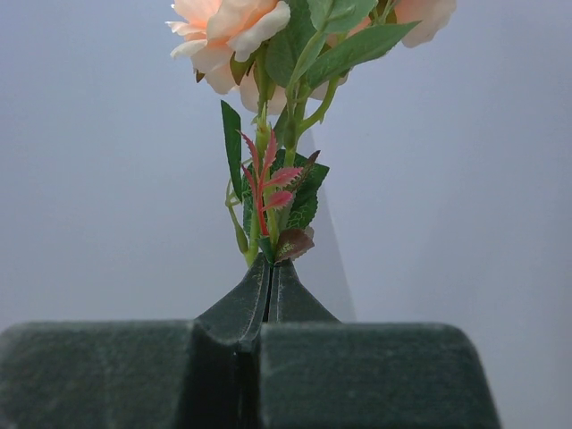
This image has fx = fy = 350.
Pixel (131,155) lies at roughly 47.7cm from the camera.
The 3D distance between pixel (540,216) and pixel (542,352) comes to 16.0cm.
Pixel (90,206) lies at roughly 46.9cm from the camera.
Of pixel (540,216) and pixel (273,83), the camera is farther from pixel (540,216).
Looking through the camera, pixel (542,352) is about 39.7cm away.
